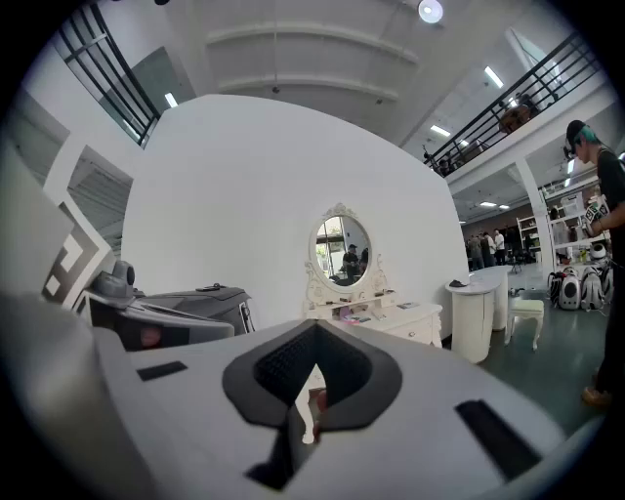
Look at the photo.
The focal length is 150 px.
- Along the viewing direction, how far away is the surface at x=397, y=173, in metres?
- 1.344 m
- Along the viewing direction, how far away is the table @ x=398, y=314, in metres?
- 0.799 m
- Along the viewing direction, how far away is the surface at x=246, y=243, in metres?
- 1.001 m
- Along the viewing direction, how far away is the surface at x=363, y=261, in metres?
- 1.168 m
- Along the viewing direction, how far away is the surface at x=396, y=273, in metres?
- 1.152 m
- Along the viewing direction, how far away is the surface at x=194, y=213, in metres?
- 0.942 m
